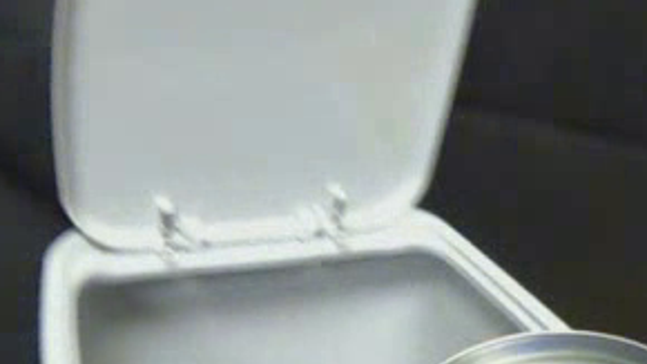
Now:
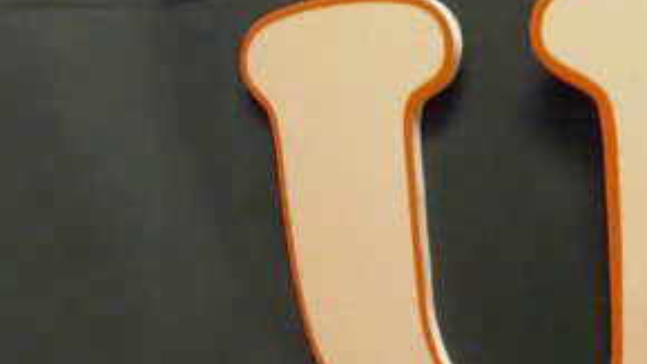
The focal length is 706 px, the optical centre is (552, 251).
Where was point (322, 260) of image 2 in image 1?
out of view
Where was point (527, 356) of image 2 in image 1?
out of view
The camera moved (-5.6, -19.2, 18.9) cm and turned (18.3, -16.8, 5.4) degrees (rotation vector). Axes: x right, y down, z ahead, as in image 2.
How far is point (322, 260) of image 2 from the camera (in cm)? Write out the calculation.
Match in image 1: out of view, so can't triangulate
Estimated depth: about 38.2 cm
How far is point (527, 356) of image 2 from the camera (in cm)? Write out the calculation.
Match in image 1: out of view, so can't triangulate
Estimated depth: about 35.1 cm
